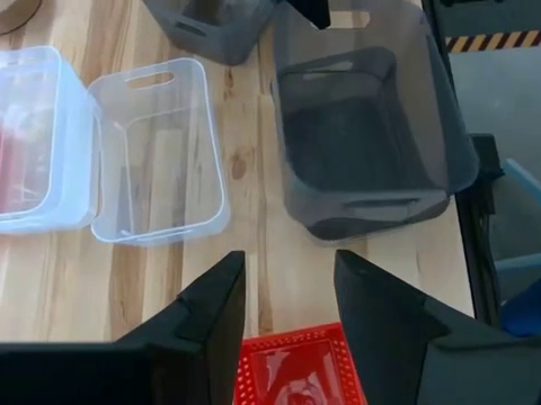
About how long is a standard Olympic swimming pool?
50 metres
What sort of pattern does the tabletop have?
It has a natural wood grain running in strips of lighter and darker brown, with a few knots.
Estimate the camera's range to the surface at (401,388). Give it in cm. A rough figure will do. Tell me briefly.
It's about 7 cm away.
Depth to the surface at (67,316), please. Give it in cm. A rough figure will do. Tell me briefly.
Depth: 41 cm.
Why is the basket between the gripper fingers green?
It isn't green; it's red.
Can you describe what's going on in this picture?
A dark two-fingered gripper is pointing down over a wooden table holding several plastic containers. There are clear and smoky grey bins towards the top, and a red basket sits at the bottom between the fingers. Beyond the table's right edge, a grey floor and a striped strip are visible.
